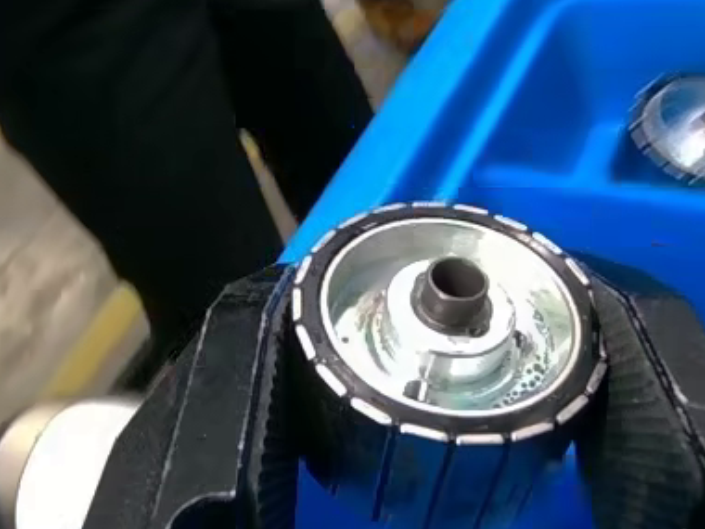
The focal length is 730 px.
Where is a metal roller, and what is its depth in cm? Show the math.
Pixel: (448, 327)
Opposite edges: (304, 381), (602, 356)
Size in the image = sqrt((602 - 304)**2 + (381 - 356)**2) = 299 px
Physical size ~ 3.1 cm
Distance = focal length * physical size / size in the image = 730 * 3.1 / 299 = 7.6 cm
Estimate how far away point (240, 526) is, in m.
0.061
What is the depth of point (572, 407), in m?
0.073
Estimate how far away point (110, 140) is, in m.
0.505
